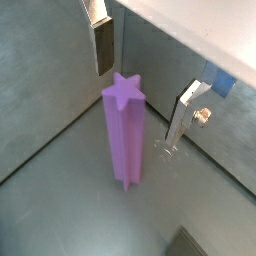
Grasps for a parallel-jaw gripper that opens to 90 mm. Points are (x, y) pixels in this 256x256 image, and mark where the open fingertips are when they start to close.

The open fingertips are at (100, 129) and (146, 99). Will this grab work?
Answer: Yes

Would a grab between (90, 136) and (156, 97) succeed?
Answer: Yes

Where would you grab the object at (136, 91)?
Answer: [[96, 116], [152, 111]]

